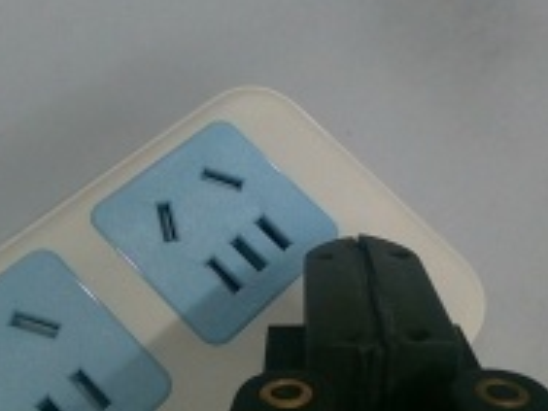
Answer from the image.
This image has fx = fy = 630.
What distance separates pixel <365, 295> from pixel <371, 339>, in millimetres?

9 millimetres

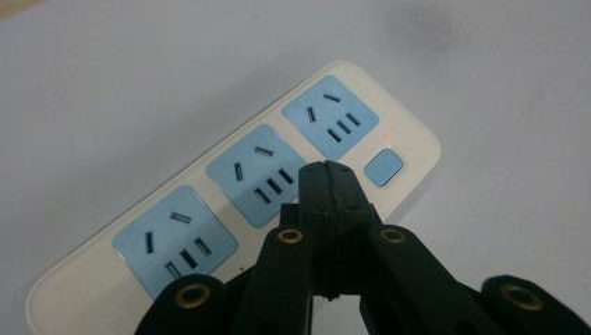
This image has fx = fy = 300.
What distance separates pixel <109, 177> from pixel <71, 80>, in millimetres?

64 millimetres

